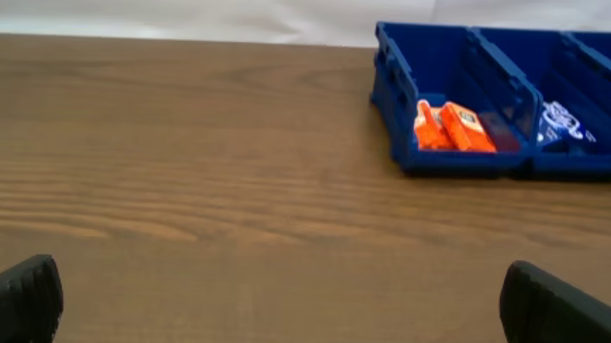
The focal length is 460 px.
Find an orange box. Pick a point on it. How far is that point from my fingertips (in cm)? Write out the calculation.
Where the fingertips would meet: at (272, 288), depth ≈ 9.6 cm
Orange box: at (461, 123), depth ≈ 38.8 cm
Forward = object depth - fingertip depth = 38.8 - 9.6 = 29.2 cm
Right of the fingertips ≈ 16.1 cm
Down from the fingertips ≈ -3.3 cm
Straight-line distance = sqrt(forward^2 + right^2 + down^2) = sqrt(29.2^2 + 16.1^2 + (-3.3)^2) = 33.5 cm
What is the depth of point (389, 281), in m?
0.30
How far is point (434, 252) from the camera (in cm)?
32.1
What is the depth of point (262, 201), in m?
0.35
